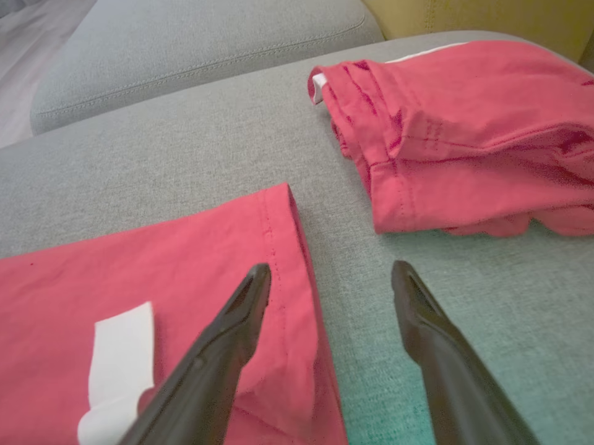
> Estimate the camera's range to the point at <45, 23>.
About 223.6 centimetres.
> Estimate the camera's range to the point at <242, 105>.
About 25.8 centimetres.
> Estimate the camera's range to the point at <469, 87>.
About 16.1 centimetres.
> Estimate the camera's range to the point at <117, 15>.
About 55.3 centimetres.
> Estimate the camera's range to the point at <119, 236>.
About 17.3 centimetres.
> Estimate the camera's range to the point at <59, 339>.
About 13.5 centimetres.
